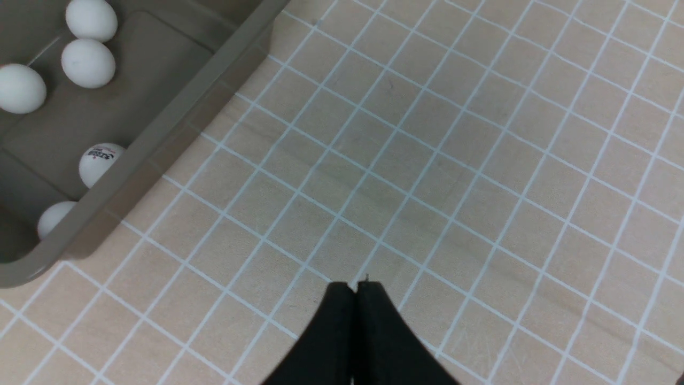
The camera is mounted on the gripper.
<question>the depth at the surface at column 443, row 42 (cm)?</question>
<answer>44.1 centimeters</answer>
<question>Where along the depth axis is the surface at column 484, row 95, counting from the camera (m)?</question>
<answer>0.422 meters</answer>
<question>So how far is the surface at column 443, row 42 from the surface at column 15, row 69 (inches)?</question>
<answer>13.8 inches</answer>
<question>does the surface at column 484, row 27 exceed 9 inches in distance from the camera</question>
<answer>yes</answer>
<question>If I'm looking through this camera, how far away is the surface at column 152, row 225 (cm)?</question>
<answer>37.3 centimeters</answer>
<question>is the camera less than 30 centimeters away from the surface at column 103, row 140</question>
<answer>no</answer>
